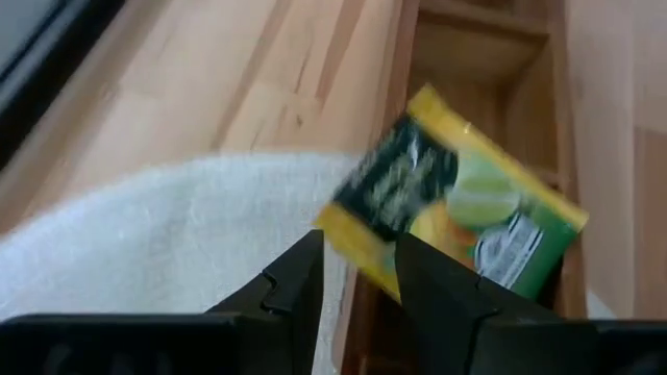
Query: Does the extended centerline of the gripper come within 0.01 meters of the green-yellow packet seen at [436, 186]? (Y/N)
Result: N
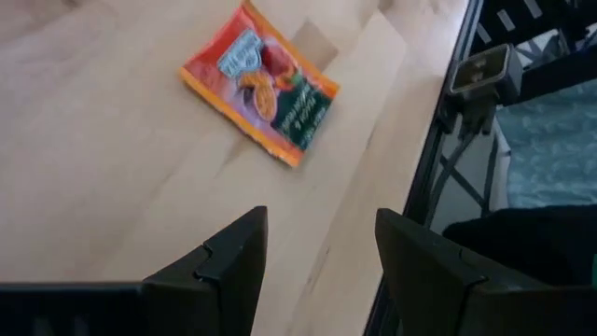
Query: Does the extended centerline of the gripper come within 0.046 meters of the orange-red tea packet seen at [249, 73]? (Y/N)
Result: N
